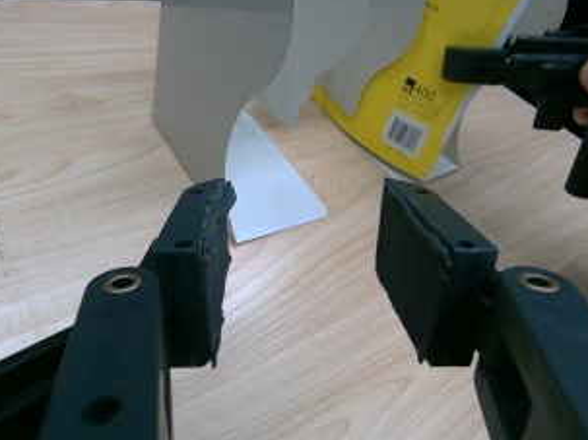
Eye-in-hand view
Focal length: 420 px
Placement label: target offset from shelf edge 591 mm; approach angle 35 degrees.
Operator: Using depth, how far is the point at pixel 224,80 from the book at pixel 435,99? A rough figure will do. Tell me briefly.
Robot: Just about 7 inches.
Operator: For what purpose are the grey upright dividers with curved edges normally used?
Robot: Holding books or documents upright.
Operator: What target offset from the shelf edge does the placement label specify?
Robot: The placement label specifies a target offset of 591 mm from the shelf edge.
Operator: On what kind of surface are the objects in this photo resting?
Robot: The objects are resting on a light-coloured surface with a wood-grain pattern.
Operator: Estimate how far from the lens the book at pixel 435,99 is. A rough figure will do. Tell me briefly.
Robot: Around 13 inches.
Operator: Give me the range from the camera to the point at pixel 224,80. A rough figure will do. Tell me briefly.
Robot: The point at pixel 224,80 sits about 9 inches away.
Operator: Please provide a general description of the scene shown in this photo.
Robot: Two black gripper jaws extend into the view from the bottom of the photo, above a light wood-grain surface. Beyond them stand several grey dividers with curved edges, with a yellow book held upright among them. Part of another black gripper is visible at the right, next to the book.
